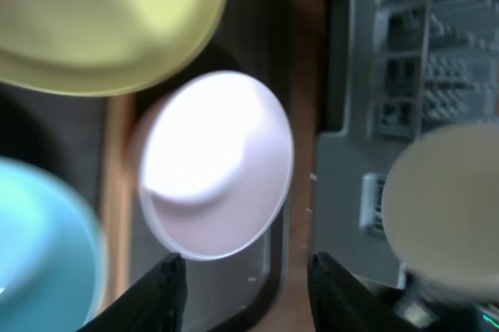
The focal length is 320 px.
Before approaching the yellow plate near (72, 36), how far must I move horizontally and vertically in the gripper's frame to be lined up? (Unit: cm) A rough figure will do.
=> 9 cm to the left; 5 cm up
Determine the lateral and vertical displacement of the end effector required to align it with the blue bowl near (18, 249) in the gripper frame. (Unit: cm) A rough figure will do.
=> 12 cm to the left; 5 cm down
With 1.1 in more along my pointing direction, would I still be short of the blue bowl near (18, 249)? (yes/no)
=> yes
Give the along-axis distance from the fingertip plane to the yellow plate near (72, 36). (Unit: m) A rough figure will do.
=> 0.11 m
